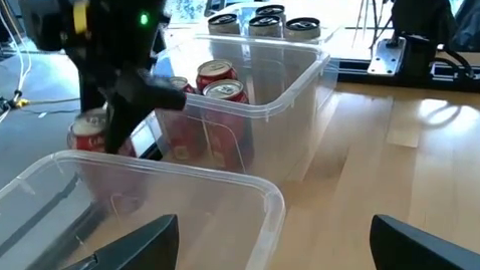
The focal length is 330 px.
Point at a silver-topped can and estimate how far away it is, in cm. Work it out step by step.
Position in the image: (302, 30)
Opposite edges: (284, 29), (319, 29)
Size in the image = 319 − 284 = 35 px
Physical size ≈ 5.3 cm
Distance = focal length × physical size ÷ size in the image = 330 × 5.3 ÷ 35 = 50.0 cm
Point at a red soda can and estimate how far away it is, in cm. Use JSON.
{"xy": [229, 129], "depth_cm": 39.0}
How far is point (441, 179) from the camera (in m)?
0.433
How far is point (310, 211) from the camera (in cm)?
42.1
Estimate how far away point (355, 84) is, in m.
0.654
